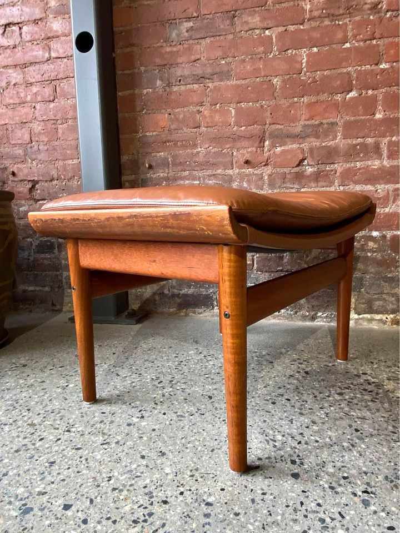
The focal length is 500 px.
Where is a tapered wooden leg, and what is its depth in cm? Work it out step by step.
Location: (235, 350)
Opposite edges: (231, 246), (238, 471)
Span in pixels = √((238 - 231)² + (471 - 246)²) = 225 px
True span ≈ 37.1 cm
Depth = focal length × true span / span in pixels = 500 × 37.1 / 225 = 82.4 cm
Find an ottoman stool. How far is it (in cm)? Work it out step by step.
Location: (209, 257)
Opposite edges: (31, 224), (351, 268)
Span in pixels = √((351 - 31)² + (268 - 224)²) = 323 px
True span ≈ 56.6 cm
Depth = focal length × true span / span in pixels = 500 × 56.6 / 323 = 87.6 cm
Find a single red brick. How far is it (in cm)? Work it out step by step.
Location: (314, 85)
Opposite edges: (278, 89), (351, 81)
Span in pixels = √((351 - 278)² + (89 - 81)²) = 73 px
True span ≈ 22.3 cm
Depth = focal length × true span / span in pixels = 500 × 22.3 / 73 = 152.7 cm
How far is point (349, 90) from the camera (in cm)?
149.5
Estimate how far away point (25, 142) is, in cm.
176.1
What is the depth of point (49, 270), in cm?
182.5
